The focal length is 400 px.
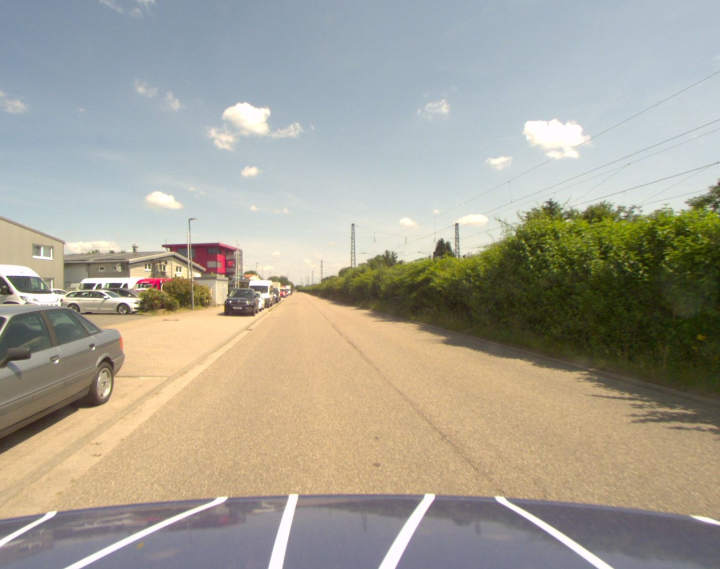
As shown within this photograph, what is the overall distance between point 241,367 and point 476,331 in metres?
7.12

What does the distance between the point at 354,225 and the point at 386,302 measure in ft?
120

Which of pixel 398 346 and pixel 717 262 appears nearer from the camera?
pixel 717 262

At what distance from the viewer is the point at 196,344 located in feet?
38.3

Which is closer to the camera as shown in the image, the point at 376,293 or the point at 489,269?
the point at 489,269

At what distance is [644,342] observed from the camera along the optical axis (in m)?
7.82

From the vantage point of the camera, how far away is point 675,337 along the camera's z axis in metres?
7.19

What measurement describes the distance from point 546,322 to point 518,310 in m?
1.09

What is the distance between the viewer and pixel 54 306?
1489 centimetres

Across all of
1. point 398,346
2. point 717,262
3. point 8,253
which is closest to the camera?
point 717,262

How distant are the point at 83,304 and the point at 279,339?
607 inches

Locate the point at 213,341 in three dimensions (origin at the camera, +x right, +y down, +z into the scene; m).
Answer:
(-4.80, 1.85, 12.35)

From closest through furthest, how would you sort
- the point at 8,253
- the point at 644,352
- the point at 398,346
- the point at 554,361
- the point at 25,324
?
the point at 25,324
the point at 644,352
the point at 554,361
the point at 398,346
the point at 8,253

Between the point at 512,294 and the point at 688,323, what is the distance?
12.9 feet

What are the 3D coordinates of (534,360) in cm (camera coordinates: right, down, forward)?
(350, 159, 909)

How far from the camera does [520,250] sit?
10.7 meters

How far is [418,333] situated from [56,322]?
1180cm

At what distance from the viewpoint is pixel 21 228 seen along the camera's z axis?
1205 inches

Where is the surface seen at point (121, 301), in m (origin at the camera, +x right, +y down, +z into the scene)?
(-13.89, 0.99, 21.37)

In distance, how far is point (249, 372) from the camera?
805cm

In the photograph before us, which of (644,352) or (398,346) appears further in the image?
(398,346)

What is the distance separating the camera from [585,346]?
27.8 ft

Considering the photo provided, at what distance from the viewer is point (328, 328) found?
56.1 ft
